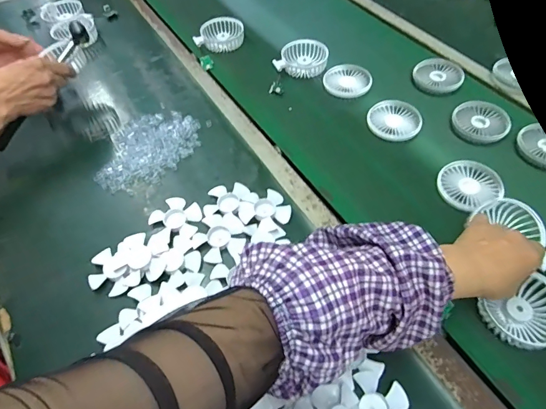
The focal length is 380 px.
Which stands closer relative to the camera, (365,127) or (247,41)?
(365,127)

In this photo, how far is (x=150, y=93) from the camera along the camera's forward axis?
2.336 feet

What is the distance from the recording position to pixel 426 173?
0.576 metres

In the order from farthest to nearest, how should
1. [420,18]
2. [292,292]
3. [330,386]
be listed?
[420,18], [330,386], [292,292]

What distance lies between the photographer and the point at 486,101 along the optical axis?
659 millimetres

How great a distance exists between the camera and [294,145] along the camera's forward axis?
63.9cm

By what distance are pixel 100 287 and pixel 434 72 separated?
68.0 cm

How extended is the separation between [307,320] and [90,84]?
70.8 cm

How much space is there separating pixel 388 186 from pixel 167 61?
1.681ft

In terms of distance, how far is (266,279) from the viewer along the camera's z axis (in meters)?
0.273

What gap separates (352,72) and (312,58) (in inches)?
3.40

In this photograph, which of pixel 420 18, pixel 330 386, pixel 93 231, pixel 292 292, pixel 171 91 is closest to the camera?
pixel 292 292

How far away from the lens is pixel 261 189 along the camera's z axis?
0.556 m

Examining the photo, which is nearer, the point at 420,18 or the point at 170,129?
the point at 170,129

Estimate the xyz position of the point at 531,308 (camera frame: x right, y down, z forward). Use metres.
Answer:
(0.299, 0.120, 0.435)

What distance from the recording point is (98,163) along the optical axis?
63.1 centimetres

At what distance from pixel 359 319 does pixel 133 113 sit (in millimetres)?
570

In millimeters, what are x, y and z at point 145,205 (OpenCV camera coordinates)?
(-190, 1, 558)

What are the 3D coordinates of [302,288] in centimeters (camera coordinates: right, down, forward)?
(2.0, 5.8, 25.9)

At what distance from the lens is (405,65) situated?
74.4cm

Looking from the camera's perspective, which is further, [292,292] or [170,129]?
[170,129]

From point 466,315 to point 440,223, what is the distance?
0.414 ft

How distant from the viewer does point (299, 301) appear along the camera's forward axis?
0.847 feet
